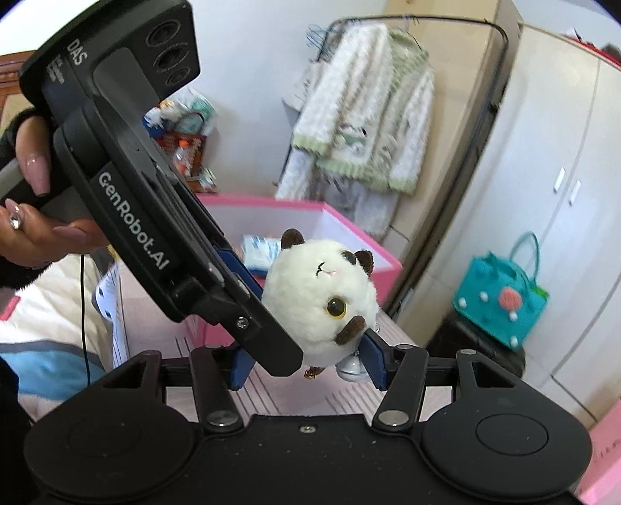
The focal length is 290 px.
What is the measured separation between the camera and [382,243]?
135.5 centimetres

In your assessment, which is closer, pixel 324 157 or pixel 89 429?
pixel 89 429

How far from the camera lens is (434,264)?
106.1cm

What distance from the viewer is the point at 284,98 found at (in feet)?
4.288

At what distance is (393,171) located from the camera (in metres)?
1.070

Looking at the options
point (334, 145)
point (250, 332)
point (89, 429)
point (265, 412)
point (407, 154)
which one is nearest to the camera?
point (89, 429)

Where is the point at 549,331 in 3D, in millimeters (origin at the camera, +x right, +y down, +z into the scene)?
(844, 219, 731)

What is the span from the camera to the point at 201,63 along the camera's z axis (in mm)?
1005

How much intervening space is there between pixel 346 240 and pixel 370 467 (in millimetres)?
438

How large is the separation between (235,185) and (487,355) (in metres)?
1.400

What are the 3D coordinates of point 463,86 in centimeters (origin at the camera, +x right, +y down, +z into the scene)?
(65.3, -76.7, 90.5)

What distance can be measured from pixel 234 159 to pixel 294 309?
1.442 m

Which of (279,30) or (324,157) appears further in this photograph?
(279,30)

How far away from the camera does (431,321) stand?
3.583 ft

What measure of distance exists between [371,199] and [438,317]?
0.582 meters

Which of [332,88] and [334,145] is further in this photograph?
[334,145]

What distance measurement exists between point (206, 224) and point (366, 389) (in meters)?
0.272

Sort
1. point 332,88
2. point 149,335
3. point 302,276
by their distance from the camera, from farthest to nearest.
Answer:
point 332,88
point 149,335
point 302,276

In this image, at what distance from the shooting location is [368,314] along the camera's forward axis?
0.476 feet

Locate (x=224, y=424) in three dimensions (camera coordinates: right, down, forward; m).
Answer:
(-0.019, 0.035, 0.058)

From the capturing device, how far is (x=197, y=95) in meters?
1.059

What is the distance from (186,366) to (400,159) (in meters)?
1.137

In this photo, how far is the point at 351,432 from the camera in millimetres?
57
